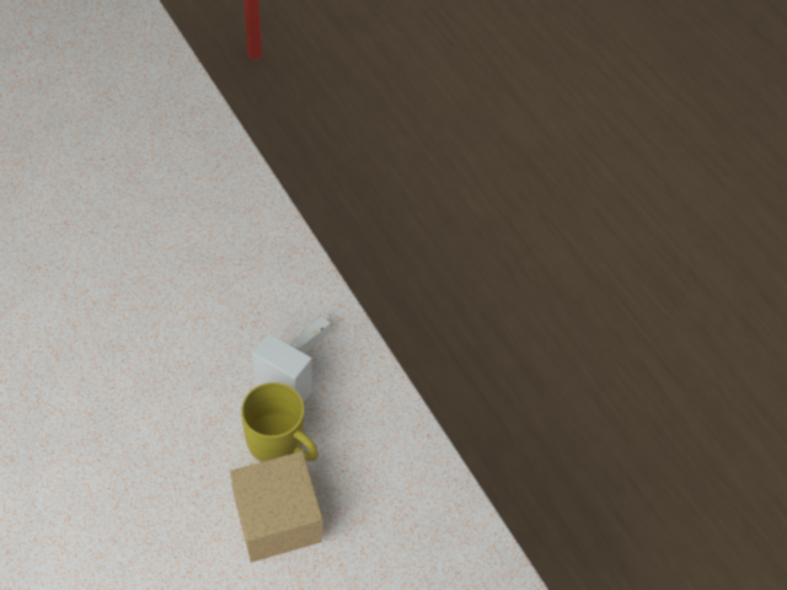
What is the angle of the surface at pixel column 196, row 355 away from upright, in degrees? 90°
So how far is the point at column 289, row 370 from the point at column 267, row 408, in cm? 7.4 cm
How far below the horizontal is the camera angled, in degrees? 55°
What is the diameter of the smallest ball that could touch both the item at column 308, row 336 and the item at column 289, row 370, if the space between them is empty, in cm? 3.1 cm
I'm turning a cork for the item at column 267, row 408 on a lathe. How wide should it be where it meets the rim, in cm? 6.8 cm
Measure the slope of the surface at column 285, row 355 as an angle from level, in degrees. 0°
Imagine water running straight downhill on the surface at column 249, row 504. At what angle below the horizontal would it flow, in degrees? 0°
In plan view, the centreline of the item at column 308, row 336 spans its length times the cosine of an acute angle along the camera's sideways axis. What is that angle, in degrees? 46°
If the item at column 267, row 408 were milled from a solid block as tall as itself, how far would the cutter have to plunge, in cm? 7.4 cm
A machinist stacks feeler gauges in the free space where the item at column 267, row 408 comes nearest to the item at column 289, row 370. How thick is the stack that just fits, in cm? 0.9 cm
